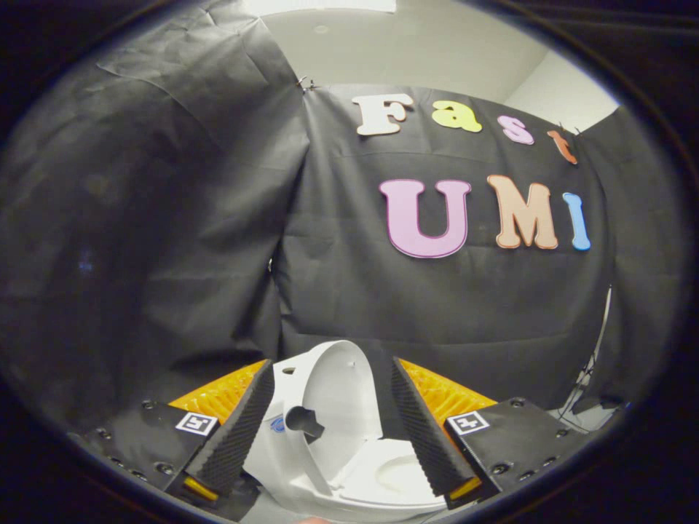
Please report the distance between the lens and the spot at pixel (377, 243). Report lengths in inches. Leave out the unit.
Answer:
30.2
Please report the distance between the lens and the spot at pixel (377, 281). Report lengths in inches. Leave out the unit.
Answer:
29.5
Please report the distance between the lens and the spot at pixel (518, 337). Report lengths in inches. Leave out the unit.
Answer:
25.7
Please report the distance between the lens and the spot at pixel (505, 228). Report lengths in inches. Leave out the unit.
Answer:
28.1
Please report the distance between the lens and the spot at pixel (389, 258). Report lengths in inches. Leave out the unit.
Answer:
29.7
